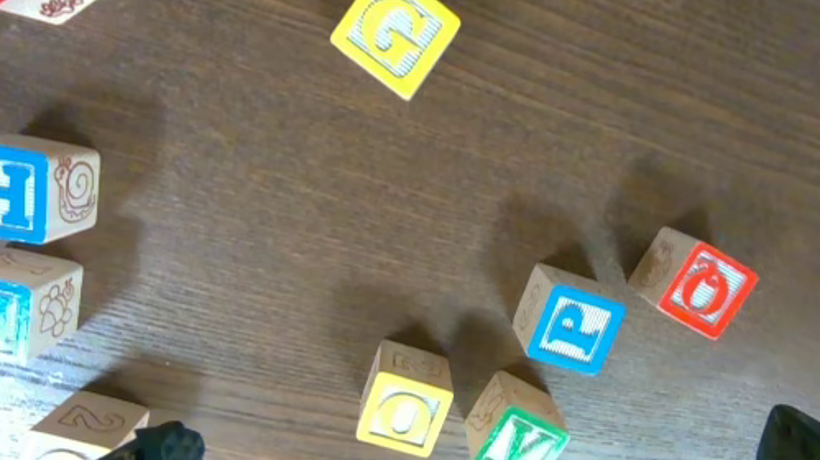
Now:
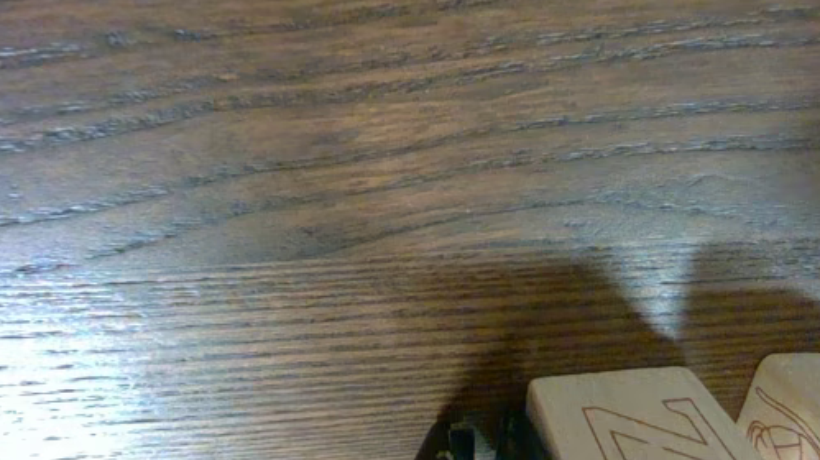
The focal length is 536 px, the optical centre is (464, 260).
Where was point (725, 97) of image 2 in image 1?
out of view
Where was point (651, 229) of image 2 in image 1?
out of view
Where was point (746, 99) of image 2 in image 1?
out of view
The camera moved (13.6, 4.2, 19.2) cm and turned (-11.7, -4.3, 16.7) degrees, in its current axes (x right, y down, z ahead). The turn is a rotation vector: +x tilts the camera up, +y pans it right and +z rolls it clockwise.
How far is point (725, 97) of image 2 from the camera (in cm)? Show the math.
Match in image 1: out of view, so can't triangulate
Estimated depth ≈ 7.6 cm
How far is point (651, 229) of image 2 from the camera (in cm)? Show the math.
Match in image 1: out of view, so can't triangulate
Estimated depth ≈ 8.4 cm
